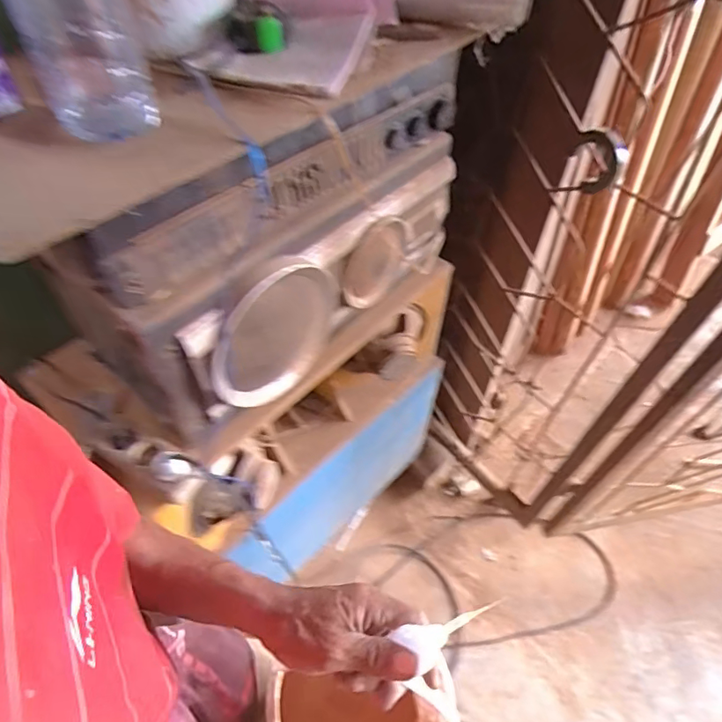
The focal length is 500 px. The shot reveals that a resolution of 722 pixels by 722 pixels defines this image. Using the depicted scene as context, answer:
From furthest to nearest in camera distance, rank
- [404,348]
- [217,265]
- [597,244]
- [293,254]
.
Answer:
1. [597,244]
2. [404,348]
3. [293,254]
4. [217,265]

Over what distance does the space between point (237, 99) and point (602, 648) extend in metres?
1.564

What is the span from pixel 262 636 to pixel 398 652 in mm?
105

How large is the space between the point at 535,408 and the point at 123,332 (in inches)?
62.20

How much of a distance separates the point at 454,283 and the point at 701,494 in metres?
0.995

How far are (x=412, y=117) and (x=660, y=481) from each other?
42.45 inches

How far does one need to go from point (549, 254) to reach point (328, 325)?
1111mm

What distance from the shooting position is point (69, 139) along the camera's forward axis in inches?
18.24

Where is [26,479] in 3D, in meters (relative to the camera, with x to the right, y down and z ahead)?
(-0.169, 0.060, 0.252)

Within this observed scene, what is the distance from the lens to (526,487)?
157.5 centimetres

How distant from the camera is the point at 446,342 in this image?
1353mm

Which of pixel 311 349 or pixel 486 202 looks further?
pixel 486 202

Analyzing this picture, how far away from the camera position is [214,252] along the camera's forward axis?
1.811 ft

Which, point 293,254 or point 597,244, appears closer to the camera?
point 293,254

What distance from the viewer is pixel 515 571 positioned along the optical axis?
1.479 m

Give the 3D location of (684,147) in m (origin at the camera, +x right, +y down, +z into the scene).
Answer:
(1.154, -0.761, 1.780)

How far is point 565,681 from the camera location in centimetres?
129.3

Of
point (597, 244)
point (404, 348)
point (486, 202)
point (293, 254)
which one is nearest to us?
point (293, 254)

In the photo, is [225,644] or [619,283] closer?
[225,644]

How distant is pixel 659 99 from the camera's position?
1445mm

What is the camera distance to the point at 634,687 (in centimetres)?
130.6

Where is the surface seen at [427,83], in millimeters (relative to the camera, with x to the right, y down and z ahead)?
(89, -371, 667)

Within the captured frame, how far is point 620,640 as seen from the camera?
1.379 meters
